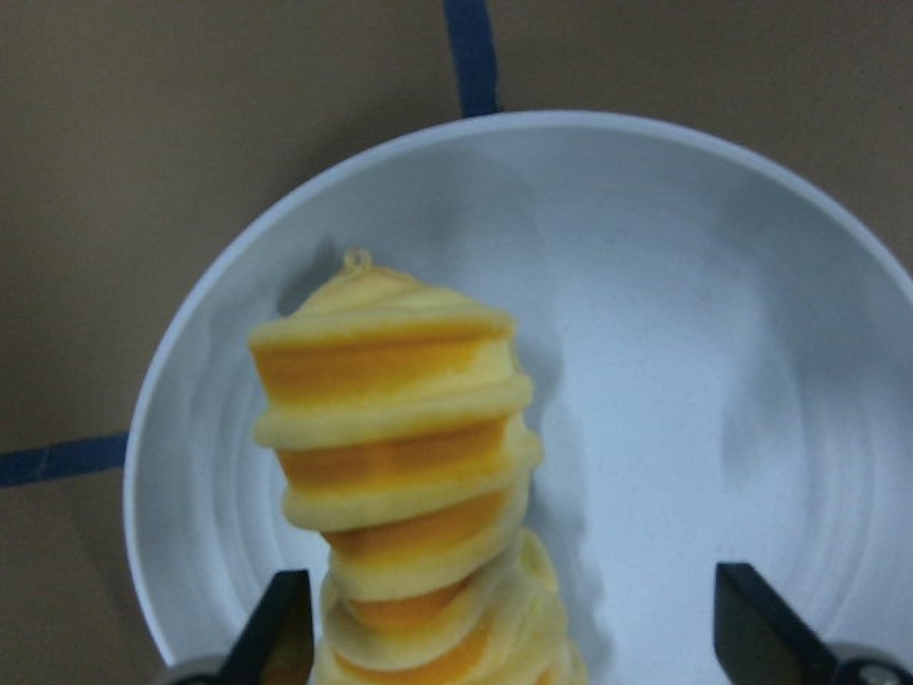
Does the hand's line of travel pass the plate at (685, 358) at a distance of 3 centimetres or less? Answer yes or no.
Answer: no
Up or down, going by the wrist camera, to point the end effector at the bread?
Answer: up
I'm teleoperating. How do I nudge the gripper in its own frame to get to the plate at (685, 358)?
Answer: right by 4.6 centimetres, then up by 5.4 centimetres, then forward by 1.4 centimetres
